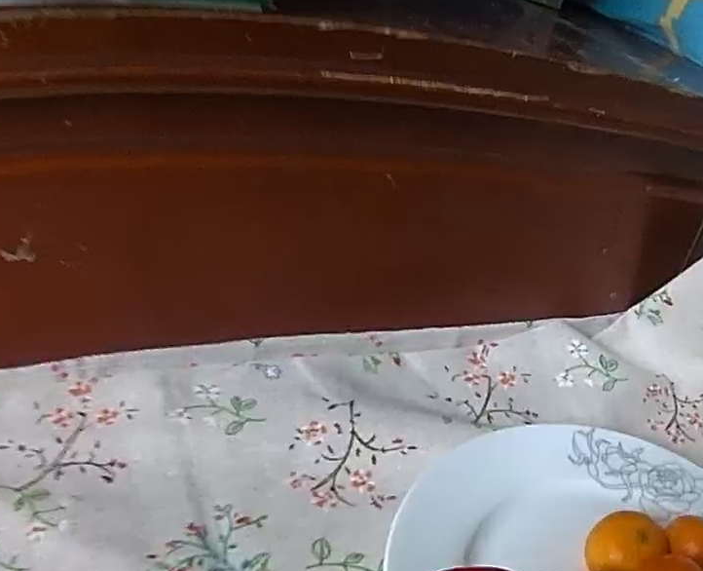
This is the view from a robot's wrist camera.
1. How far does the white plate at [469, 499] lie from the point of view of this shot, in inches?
11.3 inches.
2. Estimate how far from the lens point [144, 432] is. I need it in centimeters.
29.6 centimeters.
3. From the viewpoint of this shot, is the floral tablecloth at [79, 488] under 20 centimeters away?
No.
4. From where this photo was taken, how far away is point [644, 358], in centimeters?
41.2 centimeters.
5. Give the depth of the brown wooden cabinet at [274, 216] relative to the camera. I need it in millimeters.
313 millimeters.
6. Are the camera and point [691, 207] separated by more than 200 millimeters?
Yes.
